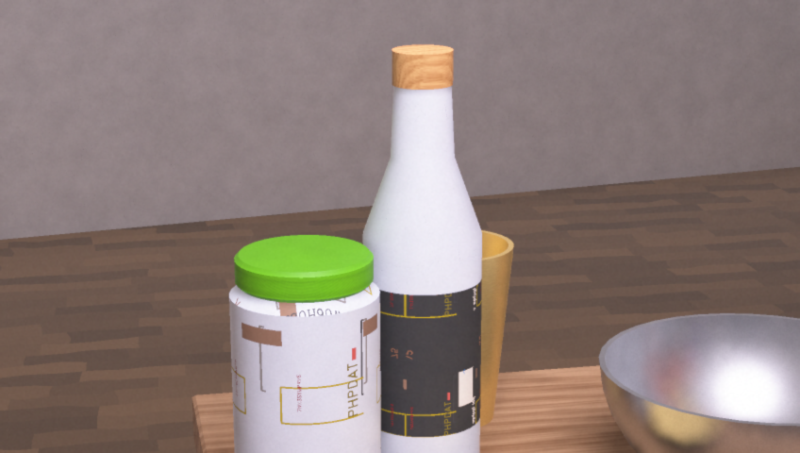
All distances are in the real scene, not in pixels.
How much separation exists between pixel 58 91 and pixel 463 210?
3.022 m

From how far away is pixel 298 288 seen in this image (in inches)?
29.61

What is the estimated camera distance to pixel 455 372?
0.813m

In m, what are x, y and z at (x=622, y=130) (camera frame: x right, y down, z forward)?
(0.572, -0.247, 4.197)

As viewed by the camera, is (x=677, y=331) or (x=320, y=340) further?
(x=677, y=331)

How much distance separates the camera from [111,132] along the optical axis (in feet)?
12.345

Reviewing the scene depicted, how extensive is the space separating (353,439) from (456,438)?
6.7cm

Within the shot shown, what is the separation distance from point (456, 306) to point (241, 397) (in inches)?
4.51

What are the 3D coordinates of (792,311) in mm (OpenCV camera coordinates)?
(778, 169, 3224)

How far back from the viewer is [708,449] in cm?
78.2

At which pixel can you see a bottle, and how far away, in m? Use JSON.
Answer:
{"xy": [426, 268], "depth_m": 0.793}

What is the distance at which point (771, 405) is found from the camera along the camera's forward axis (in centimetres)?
91.0

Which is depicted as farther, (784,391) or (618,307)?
(618,307)

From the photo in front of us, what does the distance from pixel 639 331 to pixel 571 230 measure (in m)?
2.910

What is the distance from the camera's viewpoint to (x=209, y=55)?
3.792 metres

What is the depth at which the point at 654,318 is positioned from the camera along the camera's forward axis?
3188 millimetres

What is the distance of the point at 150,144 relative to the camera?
3.800 metres
